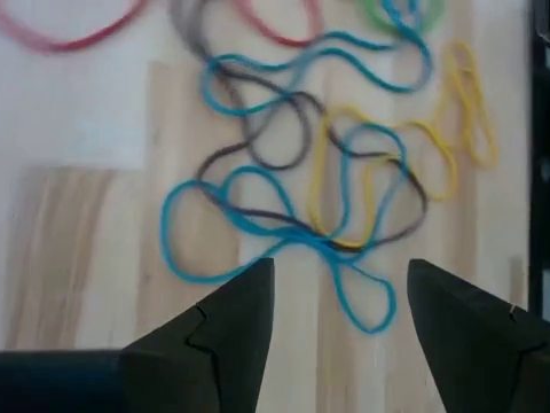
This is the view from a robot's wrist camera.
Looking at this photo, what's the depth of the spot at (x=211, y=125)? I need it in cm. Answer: 17.1
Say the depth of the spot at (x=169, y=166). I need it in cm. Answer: 16.4
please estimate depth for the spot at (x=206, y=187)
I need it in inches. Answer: 6.7
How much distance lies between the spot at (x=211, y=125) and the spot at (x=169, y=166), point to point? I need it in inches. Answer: 1.1
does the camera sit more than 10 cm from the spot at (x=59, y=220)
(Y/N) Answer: Y.
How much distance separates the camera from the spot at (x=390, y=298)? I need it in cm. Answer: 21.1
